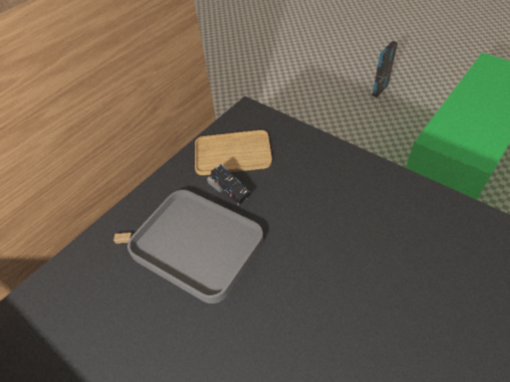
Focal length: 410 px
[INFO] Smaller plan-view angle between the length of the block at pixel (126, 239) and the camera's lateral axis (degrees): 2
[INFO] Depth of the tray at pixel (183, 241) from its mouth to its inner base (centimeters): 2.8
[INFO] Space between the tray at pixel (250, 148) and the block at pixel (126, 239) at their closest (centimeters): 28.6
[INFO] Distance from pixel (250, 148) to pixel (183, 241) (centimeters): 40.4
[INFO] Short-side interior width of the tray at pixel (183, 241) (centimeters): 24.1
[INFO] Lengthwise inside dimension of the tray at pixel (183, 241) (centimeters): 30.9
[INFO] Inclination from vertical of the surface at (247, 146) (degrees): 90
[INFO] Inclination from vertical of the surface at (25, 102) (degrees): 0
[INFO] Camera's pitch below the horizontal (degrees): 51
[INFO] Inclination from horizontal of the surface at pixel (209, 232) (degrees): 0
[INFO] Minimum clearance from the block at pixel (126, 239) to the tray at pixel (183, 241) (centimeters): 1.1
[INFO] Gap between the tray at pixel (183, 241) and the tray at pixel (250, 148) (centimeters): 9.5
